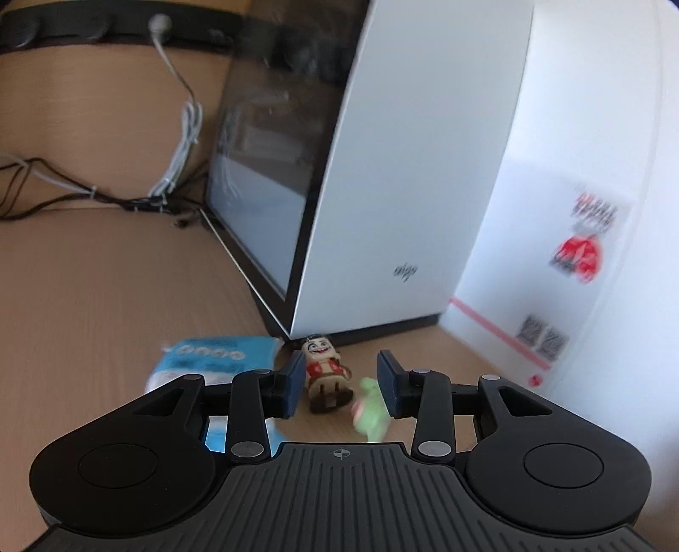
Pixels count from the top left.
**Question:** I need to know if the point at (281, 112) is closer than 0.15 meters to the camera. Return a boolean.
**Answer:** false

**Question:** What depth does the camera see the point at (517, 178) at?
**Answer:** roughly 0.285 meters

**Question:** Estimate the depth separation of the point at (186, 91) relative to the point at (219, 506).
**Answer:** roughly 0.356 meters

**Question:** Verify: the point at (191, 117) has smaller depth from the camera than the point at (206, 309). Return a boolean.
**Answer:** false

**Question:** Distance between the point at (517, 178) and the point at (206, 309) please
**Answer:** roughly 0.329 meters

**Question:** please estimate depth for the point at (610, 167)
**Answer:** roughly 0.207 meters

